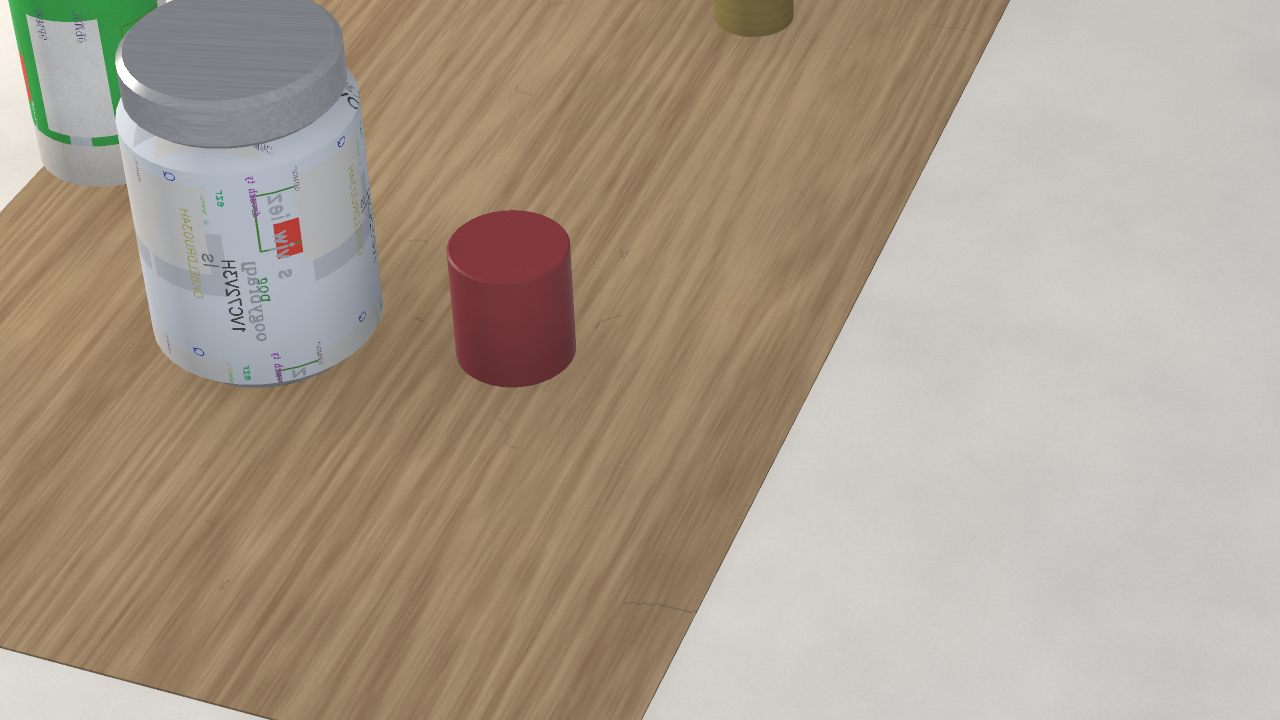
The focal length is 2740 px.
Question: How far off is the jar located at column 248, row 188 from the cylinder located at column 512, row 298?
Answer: approximately 7.8 cm

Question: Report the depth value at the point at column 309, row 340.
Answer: approximately 75.5 cm

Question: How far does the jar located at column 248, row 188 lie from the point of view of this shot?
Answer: approximately 71.8 cm

